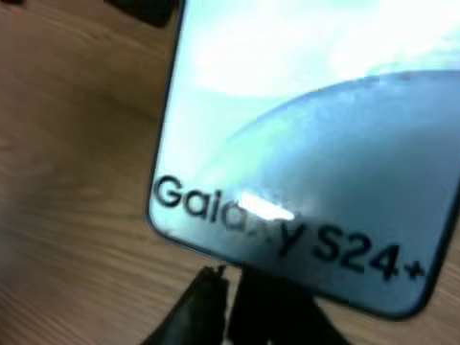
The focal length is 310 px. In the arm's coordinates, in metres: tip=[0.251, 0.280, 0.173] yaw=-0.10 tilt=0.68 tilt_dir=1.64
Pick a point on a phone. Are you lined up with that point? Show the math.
Phone: pixel (334, 94)
Where the gripper would land if lowered vertically: (283, 260)
Error right in the image ≈ 0.022 m
Error up in the image ≈ 0.042 m
Image right, in the arm's axes = (cos(yaw), sin(yaw)) = (cos(-0.10), sin(-0.10)) = (0.995, -0.100)
Image up, in the arm's axes = (-sin(yaw), cos(yaw)) = (0.100, 0.995)
Move = error right * image right + error up * image up = 0.022 * (0.995, -0.100) + 0.042 * (0.100, 0.995) = (0.026, 0.040) m
Goal = tip + move = (0.251, 0.280) + (0.026, 0.040) = (0.277, 0.320) m
Length of the move = sqrt(0.026^2 + 0.040^2) = 0.048 m
Lined up (within 0.02 m)? 0.048 >= 0.02, so no
